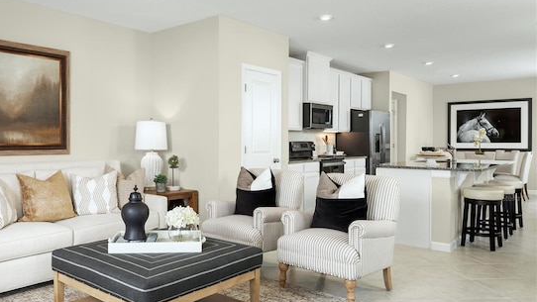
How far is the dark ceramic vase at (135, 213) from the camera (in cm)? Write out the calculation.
Endpoints: (136, 185), (134, 241)
Actual size ≈ 35.2 cm
Size in the image = √((136 - 134)² + (241 - 185)²) = 56 px
Focal length ≈ 460 px
Depth = focal length · actual size / size in the image = 460 · 35.2 / 56 = 289.1 cm
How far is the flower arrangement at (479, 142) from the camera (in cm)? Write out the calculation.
Endpoints: (481, 127), (477, 154)
Actual size ≈ 35.4 cm
Size in the image = √((481 - 477)² + (154 - 127)²) = 27 px
Depth = focal length · actual size / size in the image = 460 · 35.4 / 27 = 603.1 cm
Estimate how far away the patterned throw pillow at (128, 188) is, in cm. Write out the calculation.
Endpoints: (142, 169), (119, 208)
Actual size ≈ 44.2 cm
Size in the image = √((142 - 119)² + (208 - 169)²) = 45 px
Depth = focal length · actual size / size in the image = 460 · 44.2 / 45 = 451.8 cm
